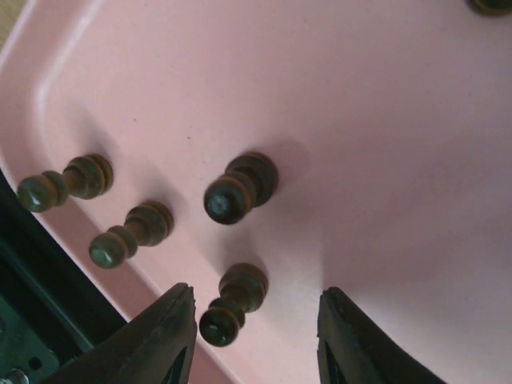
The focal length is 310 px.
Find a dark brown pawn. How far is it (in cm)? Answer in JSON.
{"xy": [148, 226], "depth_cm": 10.1}
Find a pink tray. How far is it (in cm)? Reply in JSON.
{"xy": [376, 102], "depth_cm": 8.0}
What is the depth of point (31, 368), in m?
0.153
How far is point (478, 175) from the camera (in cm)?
7.8
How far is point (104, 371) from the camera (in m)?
0.049
